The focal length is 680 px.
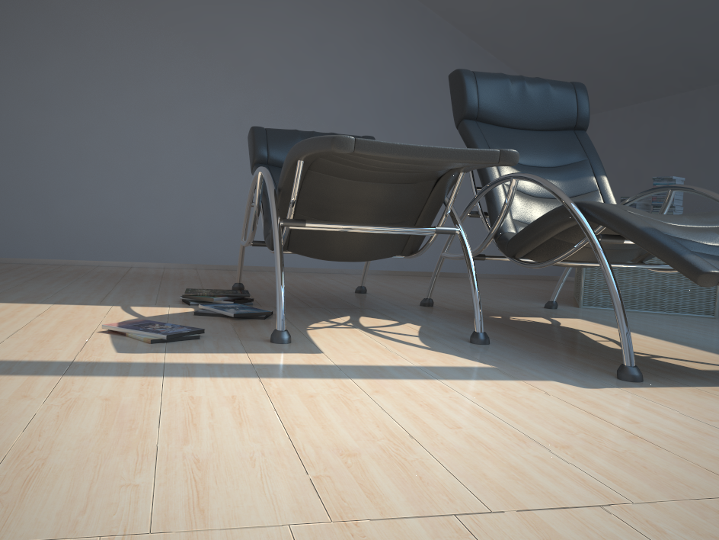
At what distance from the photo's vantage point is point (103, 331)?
2.40m

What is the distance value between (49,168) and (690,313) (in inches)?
179

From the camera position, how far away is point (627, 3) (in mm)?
4350

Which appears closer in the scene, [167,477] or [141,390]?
[167,477]

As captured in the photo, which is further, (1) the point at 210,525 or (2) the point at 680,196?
(2) the point at 680,196

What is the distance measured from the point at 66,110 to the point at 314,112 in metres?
1.92

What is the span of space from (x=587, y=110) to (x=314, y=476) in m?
2.97

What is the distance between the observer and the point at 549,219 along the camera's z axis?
8.43 feet

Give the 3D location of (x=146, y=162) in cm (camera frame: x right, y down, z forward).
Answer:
(-168, -84, 529)

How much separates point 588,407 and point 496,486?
653 millimetres

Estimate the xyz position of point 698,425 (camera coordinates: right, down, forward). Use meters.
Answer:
(0.79, 0.36, 1.59)

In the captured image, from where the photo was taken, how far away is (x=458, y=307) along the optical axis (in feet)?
12.2

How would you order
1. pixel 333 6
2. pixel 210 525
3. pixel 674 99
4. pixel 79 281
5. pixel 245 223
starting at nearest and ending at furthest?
pixel 210 525 → pixel 245 223 → pixel 79 281 → pixel 674 99 → pixel 333 6

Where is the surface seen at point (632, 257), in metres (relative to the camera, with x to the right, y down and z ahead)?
(1.20, -0.06, 2.98)

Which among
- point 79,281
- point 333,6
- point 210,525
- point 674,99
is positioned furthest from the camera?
point 333,6

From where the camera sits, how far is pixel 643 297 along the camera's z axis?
392 centimetres

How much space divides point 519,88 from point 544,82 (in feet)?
0.51

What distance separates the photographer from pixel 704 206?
187 inches

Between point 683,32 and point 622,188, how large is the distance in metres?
1.53

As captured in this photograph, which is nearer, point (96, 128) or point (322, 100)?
point (96, 128)

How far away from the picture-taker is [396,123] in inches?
228

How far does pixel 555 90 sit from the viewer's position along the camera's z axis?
3.54 metres

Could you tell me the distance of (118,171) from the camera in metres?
5.24
